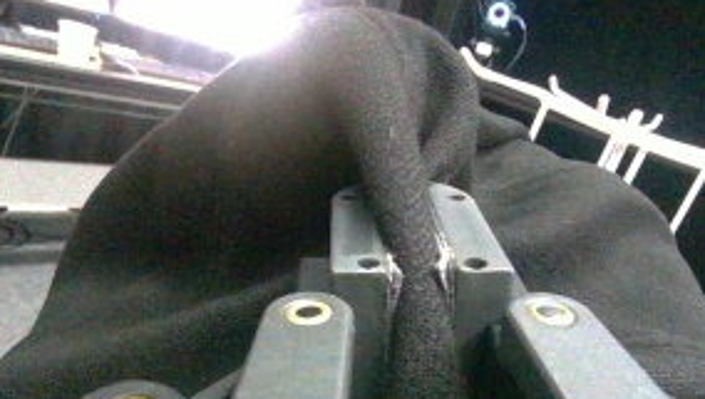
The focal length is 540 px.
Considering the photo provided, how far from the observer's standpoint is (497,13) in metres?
1.577

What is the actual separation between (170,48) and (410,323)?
1.718 metres

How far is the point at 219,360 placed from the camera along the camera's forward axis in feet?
0.337

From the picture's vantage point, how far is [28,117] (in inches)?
67.49

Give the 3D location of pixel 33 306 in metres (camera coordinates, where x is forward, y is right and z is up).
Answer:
(1.523, -0.916, -0.307)

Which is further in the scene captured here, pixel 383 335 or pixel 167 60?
pixel 167 60

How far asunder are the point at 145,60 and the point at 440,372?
5.287 feet

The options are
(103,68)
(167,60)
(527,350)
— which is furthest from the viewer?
(167,60)

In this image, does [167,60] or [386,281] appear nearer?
[386,281]

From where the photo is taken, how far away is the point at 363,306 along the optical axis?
0.081 metres

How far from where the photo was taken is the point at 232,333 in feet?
0.346

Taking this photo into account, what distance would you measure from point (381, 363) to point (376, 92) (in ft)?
0.158

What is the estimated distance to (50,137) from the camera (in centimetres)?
177.7

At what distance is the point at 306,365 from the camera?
63 millimetres

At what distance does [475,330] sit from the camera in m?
0.082

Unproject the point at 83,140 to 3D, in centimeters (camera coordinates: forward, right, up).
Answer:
(183.6, -92.2, 20.3)

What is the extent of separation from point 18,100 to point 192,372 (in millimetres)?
1903

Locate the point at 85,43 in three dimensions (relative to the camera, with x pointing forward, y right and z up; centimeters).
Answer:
(121.2, -60.2, 35.2)

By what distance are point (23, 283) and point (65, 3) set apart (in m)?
0.835

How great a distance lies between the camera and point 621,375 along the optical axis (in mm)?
61

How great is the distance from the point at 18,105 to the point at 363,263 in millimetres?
1940

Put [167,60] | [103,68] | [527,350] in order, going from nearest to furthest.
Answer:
1. [527,350]
2. [103,68]
3. [167,60]

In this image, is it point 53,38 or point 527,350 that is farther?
point 53,38
